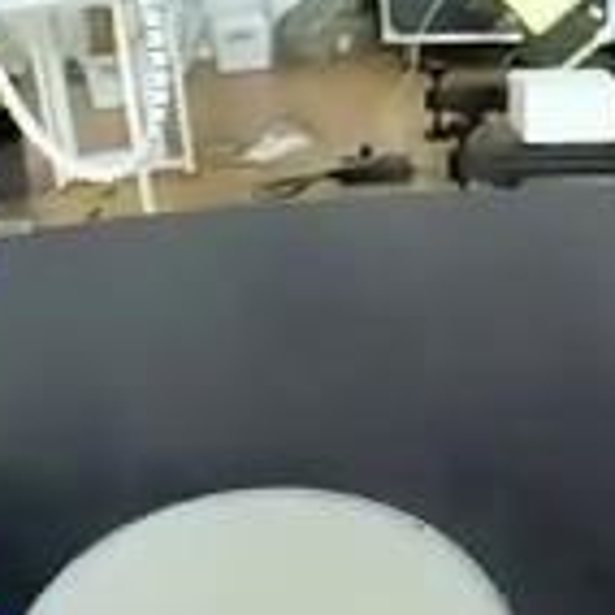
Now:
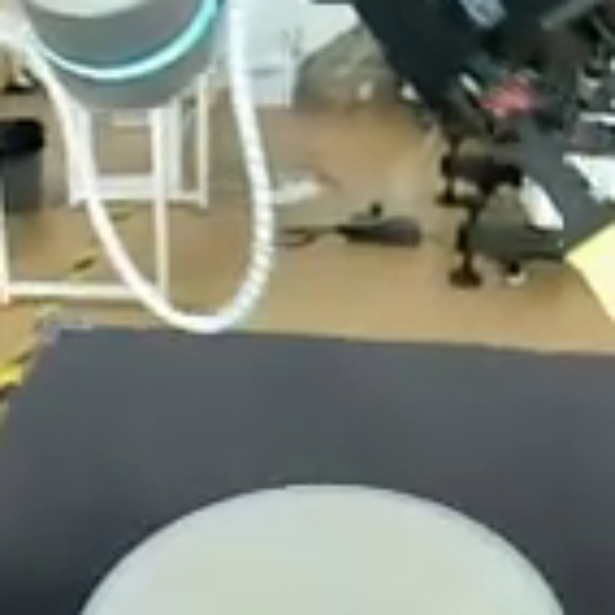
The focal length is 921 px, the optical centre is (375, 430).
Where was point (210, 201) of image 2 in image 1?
[197, 166]
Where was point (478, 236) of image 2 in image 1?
[469, 161]
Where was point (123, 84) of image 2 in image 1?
out of view
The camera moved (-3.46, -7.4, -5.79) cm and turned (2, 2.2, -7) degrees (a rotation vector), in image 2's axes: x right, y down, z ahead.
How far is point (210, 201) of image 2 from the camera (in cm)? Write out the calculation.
Match in image 1: (197, 166)
Lens distortion: too large to triangulate
Depth ≈ 284.6 cm
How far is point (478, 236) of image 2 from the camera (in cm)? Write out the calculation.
Match in image 1: (469, 161)
Lens distortion: too large to triangulate
Depth ≈ 244.0 cm
